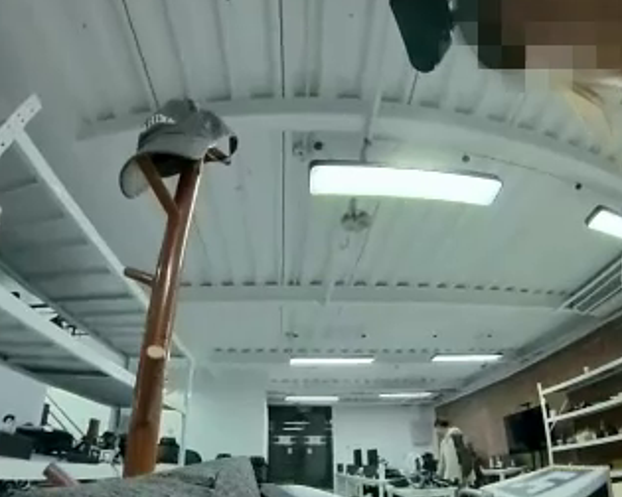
Q: Tell me by how much the spot at pixel (441, 411) is farther from the camera than the spot at pixel (407, 344).
A: 1.10 m
Q: Tell me by how much the spot at pixel (287, 411) is farther from the camera than the spot at pixel (247, 235).
A: 2.69 m
Q: Tell me by how much the spot at pixel (320, 355) is farther from the camera than the spot at pixel (101, 290).
A: 3.30 m
